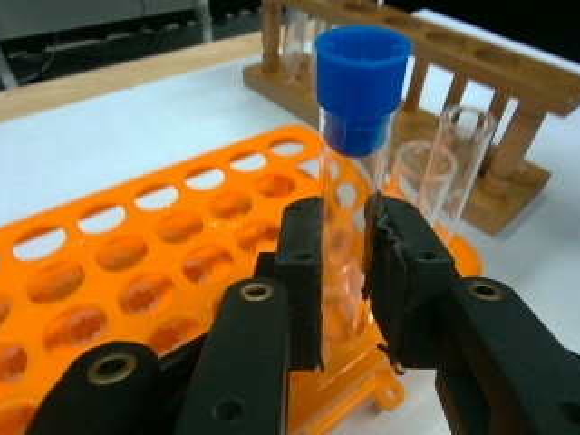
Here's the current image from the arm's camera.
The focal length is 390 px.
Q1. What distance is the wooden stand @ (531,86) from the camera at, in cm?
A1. approx. 17.6 centimetres

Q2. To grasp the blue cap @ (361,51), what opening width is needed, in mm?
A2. approx. 12 millimetres

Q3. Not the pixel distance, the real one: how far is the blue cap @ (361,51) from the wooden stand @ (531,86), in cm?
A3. approx. 15.4 centimetres

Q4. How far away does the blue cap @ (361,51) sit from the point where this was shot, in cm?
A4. approx. 5.8 centimetres

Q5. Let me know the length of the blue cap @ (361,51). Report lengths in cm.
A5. approx. 1.9 centimetres

